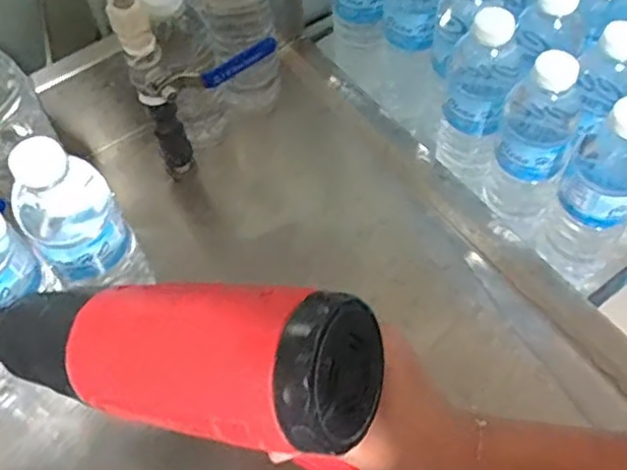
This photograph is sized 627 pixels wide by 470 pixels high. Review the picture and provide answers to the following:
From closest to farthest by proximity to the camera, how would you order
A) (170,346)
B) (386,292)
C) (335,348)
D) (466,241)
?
(335,348) → (170,346) → (386,292) → (466,241)

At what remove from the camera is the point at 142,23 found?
50.6cm

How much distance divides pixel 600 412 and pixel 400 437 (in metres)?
0.231

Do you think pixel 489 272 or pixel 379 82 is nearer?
pixel 489 272

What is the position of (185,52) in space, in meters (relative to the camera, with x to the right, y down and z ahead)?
(-0.111, -0.159, 0.602)

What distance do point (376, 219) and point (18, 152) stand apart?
1.077 feet

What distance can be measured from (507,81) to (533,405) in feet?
0.910

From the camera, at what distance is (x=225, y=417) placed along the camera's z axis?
12.17 inches

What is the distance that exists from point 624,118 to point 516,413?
22.5 cm

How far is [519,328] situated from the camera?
558 mm

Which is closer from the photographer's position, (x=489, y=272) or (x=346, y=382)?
(x=346, y=382)

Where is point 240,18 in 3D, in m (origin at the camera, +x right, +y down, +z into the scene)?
(-0.064, -0.190, 0.605)

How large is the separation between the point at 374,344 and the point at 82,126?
0.440 metres

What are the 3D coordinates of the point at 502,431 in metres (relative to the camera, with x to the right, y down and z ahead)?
(0.106, 0.110, 0.390)

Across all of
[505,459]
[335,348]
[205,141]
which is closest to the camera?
[335,348]

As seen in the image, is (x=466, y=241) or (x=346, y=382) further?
(x=466, y=241)

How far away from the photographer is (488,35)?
0.511 m

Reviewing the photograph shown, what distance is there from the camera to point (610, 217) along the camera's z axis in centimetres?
52.1

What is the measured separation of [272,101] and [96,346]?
0.401m

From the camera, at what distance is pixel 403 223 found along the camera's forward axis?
63.7 centimetres

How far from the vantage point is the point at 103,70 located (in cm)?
62.6

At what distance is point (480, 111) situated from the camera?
1.870 ft

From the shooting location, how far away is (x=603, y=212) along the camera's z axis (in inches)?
20.41
